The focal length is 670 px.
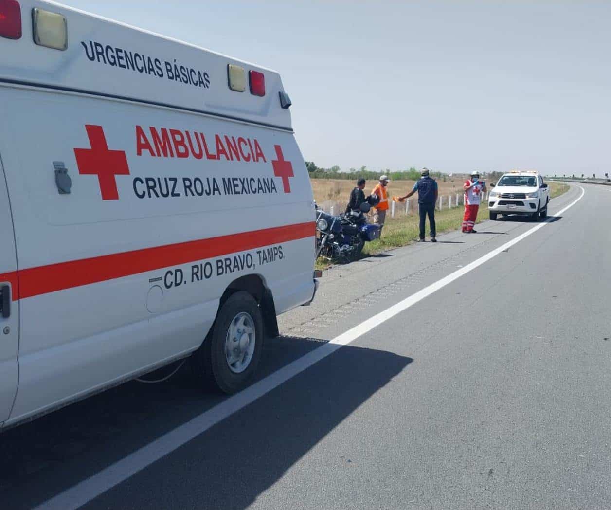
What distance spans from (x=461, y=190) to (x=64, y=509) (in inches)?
2095

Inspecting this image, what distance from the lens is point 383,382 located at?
5859mm

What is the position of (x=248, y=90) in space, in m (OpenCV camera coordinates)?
(-0.50, -1.42, 5.84)

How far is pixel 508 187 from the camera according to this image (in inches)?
1044

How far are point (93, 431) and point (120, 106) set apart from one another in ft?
7.26

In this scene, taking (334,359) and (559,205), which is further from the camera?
(559,205)

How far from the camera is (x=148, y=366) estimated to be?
14.8 feet

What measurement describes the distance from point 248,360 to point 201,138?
6.29 ft

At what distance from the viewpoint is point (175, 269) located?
4.55m

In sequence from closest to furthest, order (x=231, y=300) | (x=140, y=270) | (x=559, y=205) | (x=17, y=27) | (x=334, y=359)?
(x=17, y=27) → (x=140, y=270) → (x=231, y=300) → (x=334, y=359) → (x=559, y=205)

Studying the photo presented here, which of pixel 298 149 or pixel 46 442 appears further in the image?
pixel 298 149

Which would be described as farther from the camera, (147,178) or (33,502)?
(147,178)

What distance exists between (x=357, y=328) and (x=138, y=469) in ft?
13.2

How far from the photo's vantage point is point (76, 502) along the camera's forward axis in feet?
12.1

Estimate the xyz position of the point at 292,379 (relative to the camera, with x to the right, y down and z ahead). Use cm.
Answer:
(-11, 109, 588)

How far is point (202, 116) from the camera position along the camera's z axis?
516 centimetres

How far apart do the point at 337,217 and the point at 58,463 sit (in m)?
9.55

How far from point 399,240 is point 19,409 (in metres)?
14.0

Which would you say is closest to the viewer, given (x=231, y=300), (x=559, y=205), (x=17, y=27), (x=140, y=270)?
(x=17, y=27)

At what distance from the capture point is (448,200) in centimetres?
3662

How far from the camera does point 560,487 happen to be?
13.1 ft

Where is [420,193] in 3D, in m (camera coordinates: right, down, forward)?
(2.92, -1.56, 17.16)

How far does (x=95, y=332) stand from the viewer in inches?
156
